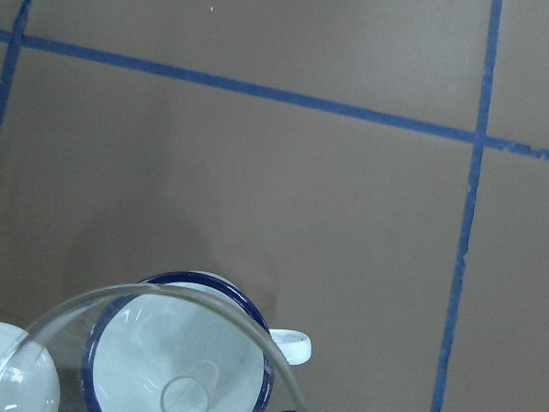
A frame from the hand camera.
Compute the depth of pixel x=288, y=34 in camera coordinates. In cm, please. Approximately 37.2 cm.
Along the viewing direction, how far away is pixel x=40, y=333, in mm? Looks like 227 mm.
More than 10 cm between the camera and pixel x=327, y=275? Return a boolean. True
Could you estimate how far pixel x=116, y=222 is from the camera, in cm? It's roughly 35.1 cm from the lens.
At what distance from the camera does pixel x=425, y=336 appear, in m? About 0.368 m from the camera.
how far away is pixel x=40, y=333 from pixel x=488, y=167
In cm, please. I get 36.1 cm.
